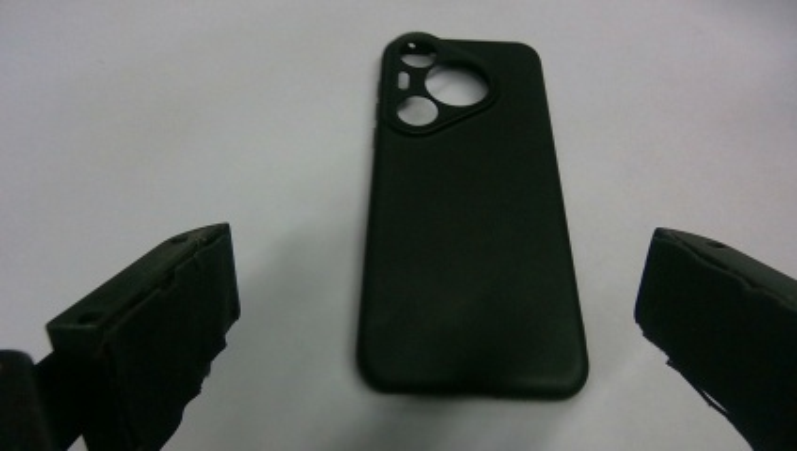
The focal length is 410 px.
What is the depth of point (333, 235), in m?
0.162
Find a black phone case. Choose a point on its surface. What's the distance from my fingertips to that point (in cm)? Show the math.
Where the fingertips would meet: pixel (433, 253), depth ≈ 11.4 cm
Black phone case: pixel (472, 327), depth ≈ 13.6 cm
Forward = object depth - fingertip depth = 13.6 - 11.4 = 2.2 cm
Right of the fingertips ≈ 1.5 cm
Down from the fingertips ≈ 2.7 cm
Total distance = sqrt(forward^2 + right^2 + down^2) = sqrt(2.2^2 + 1.5^2 + 2.7^2) = 3.8 cm
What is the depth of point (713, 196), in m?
0.172
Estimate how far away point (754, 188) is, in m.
0.174
